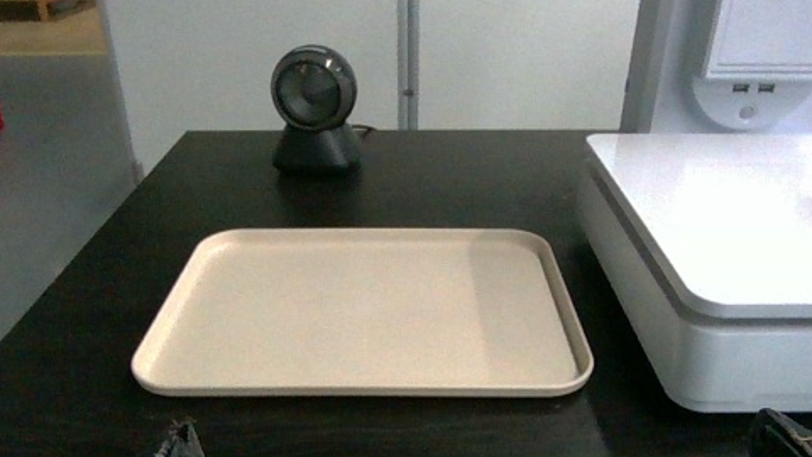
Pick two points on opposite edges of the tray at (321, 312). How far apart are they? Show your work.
True span ≈ 30.1 cm
Endpoints: (159, 312), (574, 312)
Apparent span = 574 - 159 = 415 px
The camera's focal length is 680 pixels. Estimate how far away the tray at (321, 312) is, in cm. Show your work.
Depth = focal length * true span / apparent span = 680 * 30.1 / 415 = 49.3 cm
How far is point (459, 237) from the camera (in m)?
0.60
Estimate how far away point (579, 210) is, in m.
0.61
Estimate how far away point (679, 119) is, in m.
0.67
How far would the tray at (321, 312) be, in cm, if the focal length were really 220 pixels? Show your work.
Depth = focal length * true span / apparent span = 220 * 30.1 / 415 = 16.0 cm
